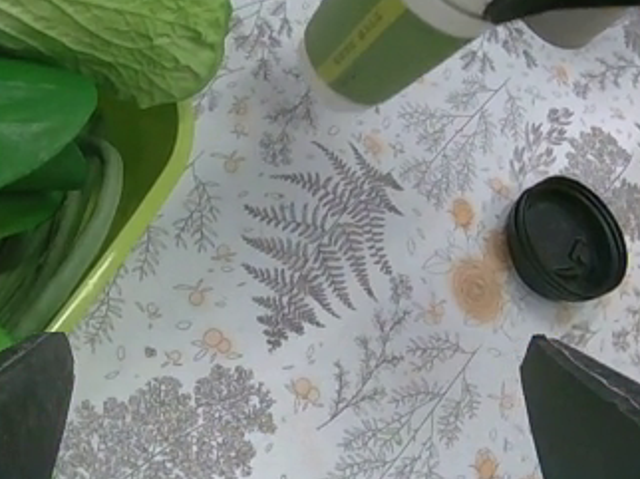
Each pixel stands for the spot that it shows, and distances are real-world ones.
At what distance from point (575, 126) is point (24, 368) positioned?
0.590m

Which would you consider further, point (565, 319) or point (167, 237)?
point (565, 319)

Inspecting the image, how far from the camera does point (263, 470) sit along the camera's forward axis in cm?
42.0

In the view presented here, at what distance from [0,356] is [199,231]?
327 mm

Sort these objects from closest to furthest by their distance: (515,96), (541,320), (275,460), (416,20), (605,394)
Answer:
(605,394), (416,20), (275,460), (541,320), (515,96)

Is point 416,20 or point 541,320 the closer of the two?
point 416,20

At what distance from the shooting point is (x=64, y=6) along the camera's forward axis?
0.995 ft

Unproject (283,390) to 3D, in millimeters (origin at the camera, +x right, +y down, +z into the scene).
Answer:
(-21, 86, 442)

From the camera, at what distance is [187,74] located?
0.345m

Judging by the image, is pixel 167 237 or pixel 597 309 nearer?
pixel 167 237

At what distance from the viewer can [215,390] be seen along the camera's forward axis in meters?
0.423

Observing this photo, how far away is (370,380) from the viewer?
47.1 centimetres

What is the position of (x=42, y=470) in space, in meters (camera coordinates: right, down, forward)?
(-0.049, 0.040, 0.134)

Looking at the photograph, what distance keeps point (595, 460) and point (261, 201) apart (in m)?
0.376

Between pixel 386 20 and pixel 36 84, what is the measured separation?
178 millimetres

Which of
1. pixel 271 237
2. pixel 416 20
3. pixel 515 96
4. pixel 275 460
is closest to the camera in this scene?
pixel 416 20

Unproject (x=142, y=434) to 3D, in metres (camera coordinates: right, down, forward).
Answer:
(-0.091, 0.100, 0.396)

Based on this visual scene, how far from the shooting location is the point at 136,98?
352mm

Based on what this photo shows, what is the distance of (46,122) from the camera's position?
0.293 metres

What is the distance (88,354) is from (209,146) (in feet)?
0.487

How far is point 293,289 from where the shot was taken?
467 mm

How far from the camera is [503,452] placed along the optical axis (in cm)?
49.9

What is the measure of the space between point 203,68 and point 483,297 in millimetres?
276
